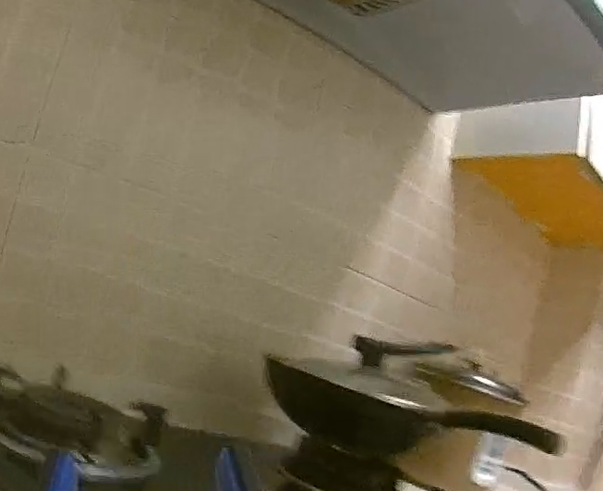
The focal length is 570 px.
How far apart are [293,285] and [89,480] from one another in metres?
0.622

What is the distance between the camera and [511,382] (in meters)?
1.497

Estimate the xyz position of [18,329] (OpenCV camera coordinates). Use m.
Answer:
(-0.418, 0.120, 0.761)

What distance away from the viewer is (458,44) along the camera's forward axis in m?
0.975

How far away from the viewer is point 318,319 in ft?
3.550

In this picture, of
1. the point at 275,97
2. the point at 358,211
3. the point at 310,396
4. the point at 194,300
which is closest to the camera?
the point at 310,396

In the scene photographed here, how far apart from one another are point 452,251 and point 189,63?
730 millimetres

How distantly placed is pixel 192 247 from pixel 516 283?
95.8cm

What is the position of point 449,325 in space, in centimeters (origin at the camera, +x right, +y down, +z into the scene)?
(35.6, 17.6, 131.5)

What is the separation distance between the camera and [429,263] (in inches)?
49.73

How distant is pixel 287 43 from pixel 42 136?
490mm

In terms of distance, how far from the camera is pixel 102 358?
0.840 meters

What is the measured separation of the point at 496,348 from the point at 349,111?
2.442ft

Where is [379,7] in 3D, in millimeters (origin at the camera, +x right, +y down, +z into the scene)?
(159, -420, 952)

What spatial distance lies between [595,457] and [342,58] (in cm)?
132.4

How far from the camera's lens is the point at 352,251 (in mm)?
1127

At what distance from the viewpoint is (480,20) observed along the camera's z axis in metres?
0.881

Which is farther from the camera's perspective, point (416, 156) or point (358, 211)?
point (416, 156)

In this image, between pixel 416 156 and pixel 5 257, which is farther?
pixel 416 156

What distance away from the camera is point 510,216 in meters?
1.452

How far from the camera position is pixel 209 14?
934mm

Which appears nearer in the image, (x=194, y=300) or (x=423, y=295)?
(x=194, y=300)

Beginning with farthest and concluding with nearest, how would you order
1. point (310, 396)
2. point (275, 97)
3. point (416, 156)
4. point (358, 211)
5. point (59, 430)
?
point (416, 156)
point (358, 211)
point (275, 97)
point (310, 396)
point (59, 430)
